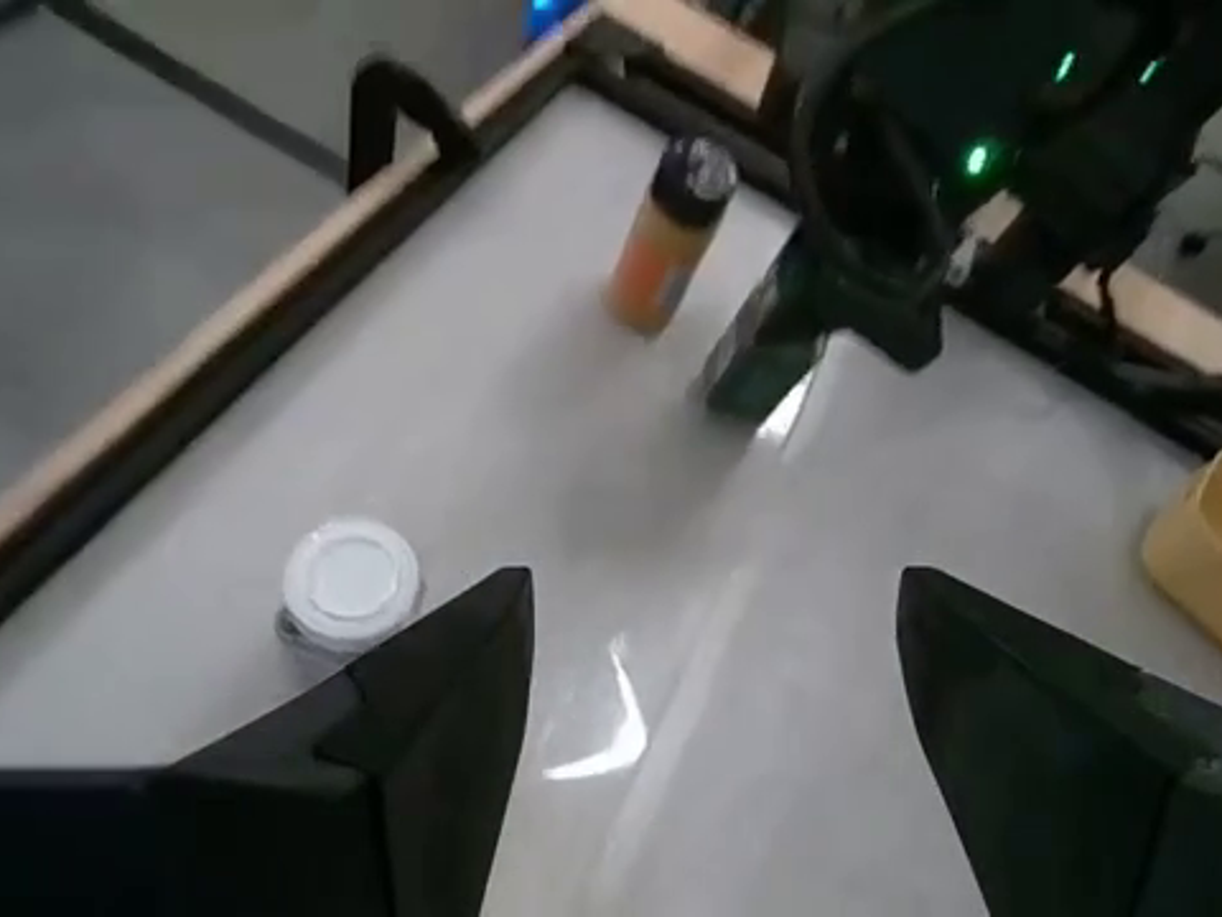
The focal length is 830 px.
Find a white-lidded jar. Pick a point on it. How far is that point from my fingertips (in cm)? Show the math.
Where the fingertips would meet: pixel (726, 610), depth ≈ 11.0 cm
White-lidded jar: pixel (352, 587), depth ≈ 28.2 cm
Ahead = object depth - fingertip depth = 28.2 - 11.0 = 17.2 cm
Right of the fingertips ≈ -11.2 cm
Down from the fingertips ≈ 2.2 cm
Total distance = √(ahead² + right² + down²) = √(17.2² + (-11.2)² + 2.2²) = 20.6 cm
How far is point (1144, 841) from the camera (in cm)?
6.2
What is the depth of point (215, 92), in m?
1.688
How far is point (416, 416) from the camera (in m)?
0.447
